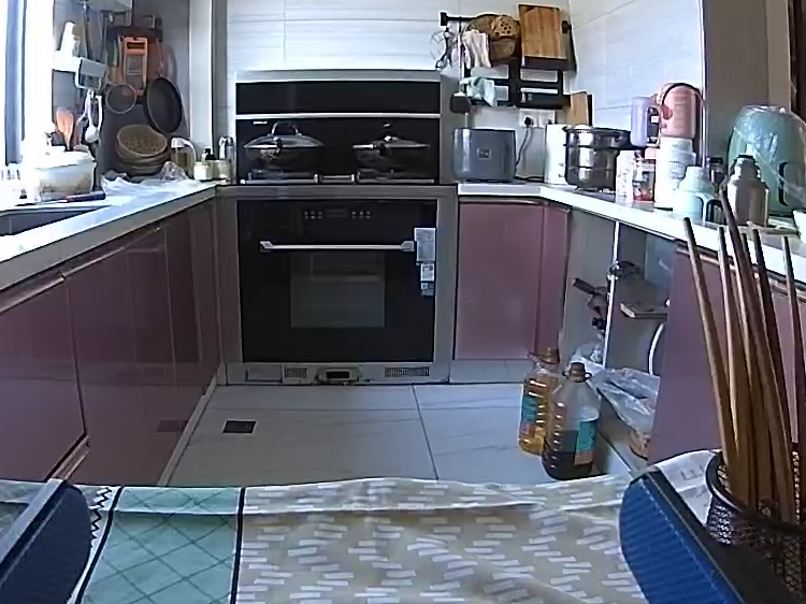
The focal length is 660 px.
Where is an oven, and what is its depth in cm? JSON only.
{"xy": [345, 272], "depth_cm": 249.8}
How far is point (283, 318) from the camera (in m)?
2.537
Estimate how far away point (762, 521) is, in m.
0.214
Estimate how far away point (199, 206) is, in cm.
231.0
